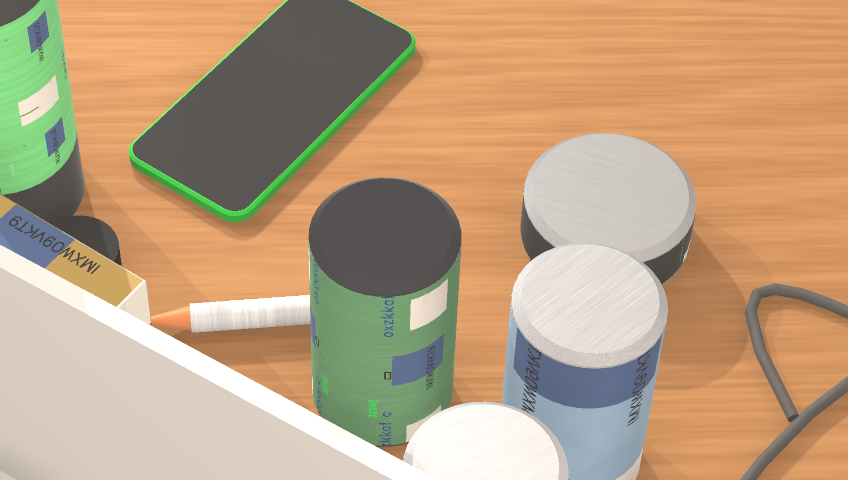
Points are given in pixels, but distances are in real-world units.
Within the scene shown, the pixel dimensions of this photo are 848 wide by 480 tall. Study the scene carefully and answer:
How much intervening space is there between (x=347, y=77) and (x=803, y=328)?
274 millimetres

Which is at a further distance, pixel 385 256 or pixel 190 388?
pixel 385 256

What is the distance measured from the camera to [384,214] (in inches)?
36.59

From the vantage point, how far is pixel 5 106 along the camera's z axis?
99.4cm

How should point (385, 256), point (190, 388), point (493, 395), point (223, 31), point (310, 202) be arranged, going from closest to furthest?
1. point (190, 388)
2. point (385, 256)
3. point (493, 395)
4. point (310, 202)
5. point (223, 31)

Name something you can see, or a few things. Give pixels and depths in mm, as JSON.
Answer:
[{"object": "can", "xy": [383, 307], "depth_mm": 913}]

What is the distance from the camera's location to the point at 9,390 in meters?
0.918

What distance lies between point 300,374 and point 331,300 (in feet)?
0.359

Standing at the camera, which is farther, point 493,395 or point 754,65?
point 754,65

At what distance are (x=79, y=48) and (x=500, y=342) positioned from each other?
29.4 centimetres

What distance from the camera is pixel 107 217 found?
1.083 metres

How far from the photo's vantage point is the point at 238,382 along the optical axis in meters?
0.813

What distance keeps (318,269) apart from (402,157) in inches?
8.09

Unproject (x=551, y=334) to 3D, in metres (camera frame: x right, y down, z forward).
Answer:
(0.053, 0.039, 0.891)

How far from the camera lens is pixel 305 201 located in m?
1.093

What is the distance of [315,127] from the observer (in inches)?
43.86

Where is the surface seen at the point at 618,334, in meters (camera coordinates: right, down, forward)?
(0.081, 0.039, 0.892)

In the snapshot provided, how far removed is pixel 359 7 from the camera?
117.1 cm
